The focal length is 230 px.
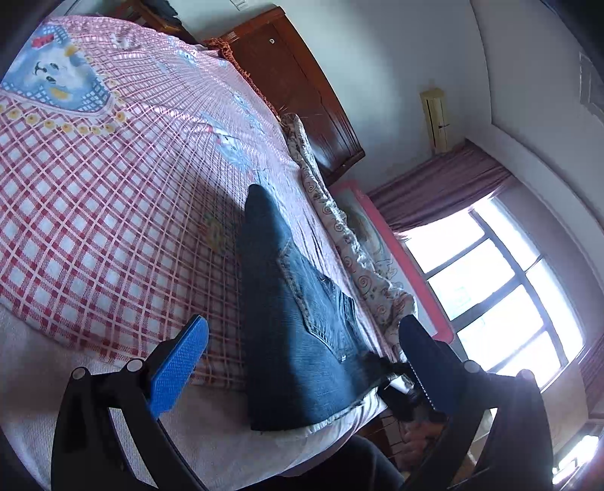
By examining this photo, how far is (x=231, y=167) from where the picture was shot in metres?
0.360

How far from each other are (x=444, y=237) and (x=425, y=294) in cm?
148.4

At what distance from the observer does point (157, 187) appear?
0.167 metres

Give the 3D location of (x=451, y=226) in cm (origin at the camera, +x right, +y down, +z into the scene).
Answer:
(196.4, -37.4, 263.5)

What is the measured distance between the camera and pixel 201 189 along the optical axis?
9.35 inches

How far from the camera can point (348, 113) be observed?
219.2 centimetres

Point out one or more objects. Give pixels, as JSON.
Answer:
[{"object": "blue denim pants", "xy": [302, 340]}, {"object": "pink-and-red checked bedspread", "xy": [94, 226]}]

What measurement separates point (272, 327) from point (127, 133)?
217 millimetres

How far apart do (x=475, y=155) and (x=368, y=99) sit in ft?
6.351

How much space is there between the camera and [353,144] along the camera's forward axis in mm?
2477

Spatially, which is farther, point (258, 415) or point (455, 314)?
point (455, 314)

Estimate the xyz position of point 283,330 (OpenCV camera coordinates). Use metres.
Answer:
(-0.015, 0.057, 0.168)

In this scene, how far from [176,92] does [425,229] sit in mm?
2853

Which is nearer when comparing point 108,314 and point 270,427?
point 108,314

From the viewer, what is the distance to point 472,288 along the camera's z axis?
90.45 inches

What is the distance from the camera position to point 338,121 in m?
2.199

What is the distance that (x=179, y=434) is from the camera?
3.41 inches

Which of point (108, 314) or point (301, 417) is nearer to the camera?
point (108, 314)
